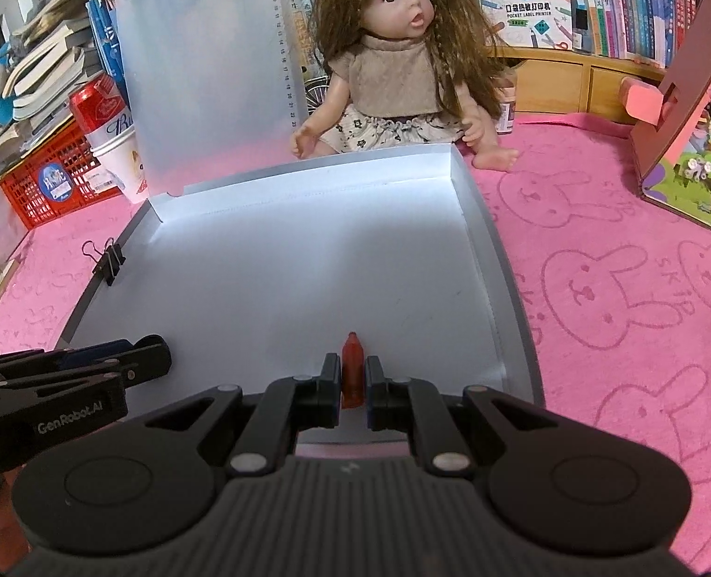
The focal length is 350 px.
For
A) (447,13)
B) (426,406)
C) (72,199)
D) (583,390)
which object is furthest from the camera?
(72,199)

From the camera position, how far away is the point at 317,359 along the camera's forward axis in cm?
18.4

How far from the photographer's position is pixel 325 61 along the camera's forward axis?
28.7cm

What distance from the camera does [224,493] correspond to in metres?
0.05

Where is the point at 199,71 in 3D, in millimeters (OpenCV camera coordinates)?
(-169, -235, 297)

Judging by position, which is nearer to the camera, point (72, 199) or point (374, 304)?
point (374, 304)

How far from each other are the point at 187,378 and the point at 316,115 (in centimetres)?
26.2

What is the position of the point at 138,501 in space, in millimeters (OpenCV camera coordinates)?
(-35, 35, 40)

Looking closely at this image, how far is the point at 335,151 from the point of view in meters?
0.32

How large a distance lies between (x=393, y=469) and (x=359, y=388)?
74 millimetres

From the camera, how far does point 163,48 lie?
0.918 feet

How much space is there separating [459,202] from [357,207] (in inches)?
3.06

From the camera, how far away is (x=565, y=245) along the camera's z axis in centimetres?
21.0

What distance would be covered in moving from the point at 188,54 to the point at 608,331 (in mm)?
453

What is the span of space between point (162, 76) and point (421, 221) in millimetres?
337

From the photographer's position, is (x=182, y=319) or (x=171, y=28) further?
(x=171, y=28)

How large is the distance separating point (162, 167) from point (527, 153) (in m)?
0.40

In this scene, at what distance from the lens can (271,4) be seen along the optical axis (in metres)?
0.25

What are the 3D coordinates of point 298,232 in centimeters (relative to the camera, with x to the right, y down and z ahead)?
(-4.3, -4.2, 25.6)

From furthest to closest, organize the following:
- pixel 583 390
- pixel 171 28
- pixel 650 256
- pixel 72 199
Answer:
pixel 72 199 > pixel 171 28 > pixel 650 256 > pixel 583 390

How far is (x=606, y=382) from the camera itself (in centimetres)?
14.4

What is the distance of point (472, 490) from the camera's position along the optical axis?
0.05m

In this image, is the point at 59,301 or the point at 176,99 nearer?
the point at 59,301
